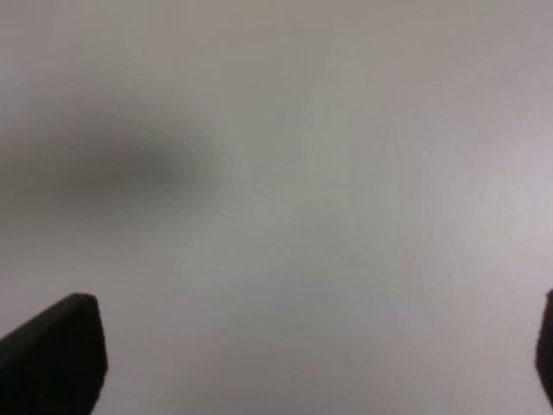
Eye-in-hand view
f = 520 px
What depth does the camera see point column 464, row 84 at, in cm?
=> 20.0 cm
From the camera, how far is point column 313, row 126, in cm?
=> 19.6 cm
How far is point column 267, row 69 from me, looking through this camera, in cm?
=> 19.3 cm
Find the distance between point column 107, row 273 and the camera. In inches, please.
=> 7.6 in
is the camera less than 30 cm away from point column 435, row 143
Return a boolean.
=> True
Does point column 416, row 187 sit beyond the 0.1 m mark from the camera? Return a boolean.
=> True
